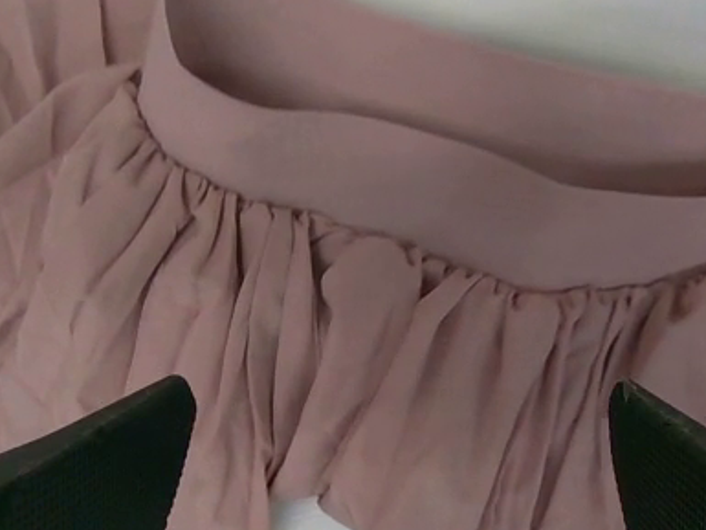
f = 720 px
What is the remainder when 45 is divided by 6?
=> The remainder is 3.
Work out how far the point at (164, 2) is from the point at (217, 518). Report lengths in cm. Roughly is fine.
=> 17 cm.
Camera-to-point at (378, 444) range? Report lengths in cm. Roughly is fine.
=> 24 cm.
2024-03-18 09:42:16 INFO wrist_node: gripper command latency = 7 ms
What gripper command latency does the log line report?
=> The log line reports a gripper command latency of 7 ms.
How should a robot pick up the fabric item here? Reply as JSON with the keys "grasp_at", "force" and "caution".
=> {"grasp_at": "the edge of the smooth band", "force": "gentle but firm", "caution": "lift slowly so the gathered fabric does not snag or stretch"}
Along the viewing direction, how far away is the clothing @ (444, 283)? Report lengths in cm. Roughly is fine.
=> 23 cm.
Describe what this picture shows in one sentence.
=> A dusty pink gathered garment with a smooth waistband lies on a pale surface, with two dark gripper fingers reaching in from the bottom corners.
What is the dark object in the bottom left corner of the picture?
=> It is one of the gripper's dark, rounded fingers.
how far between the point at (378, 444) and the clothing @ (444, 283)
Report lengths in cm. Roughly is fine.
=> 6 cm.
